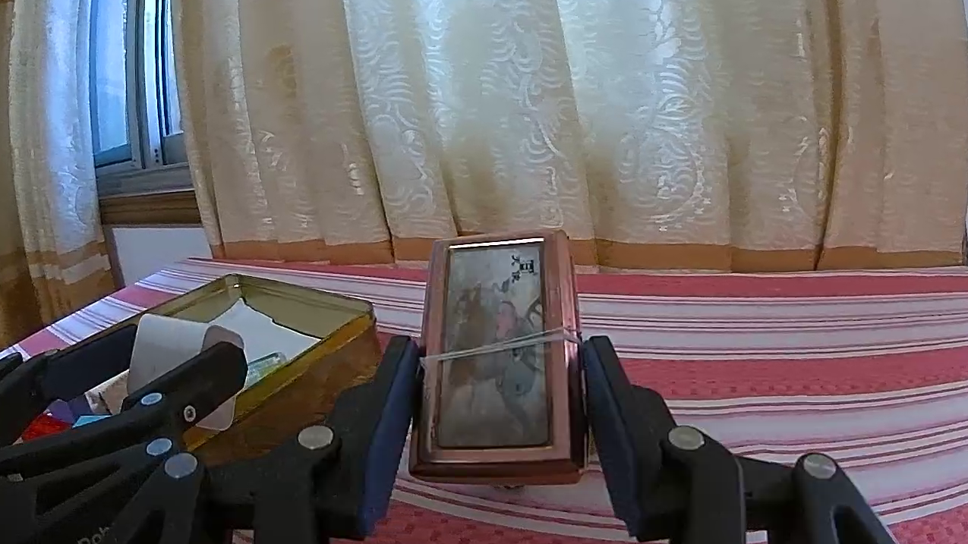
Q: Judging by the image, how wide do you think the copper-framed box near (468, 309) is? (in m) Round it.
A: 0.04 m
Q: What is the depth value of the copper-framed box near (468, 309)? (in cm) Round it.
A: 12 cm
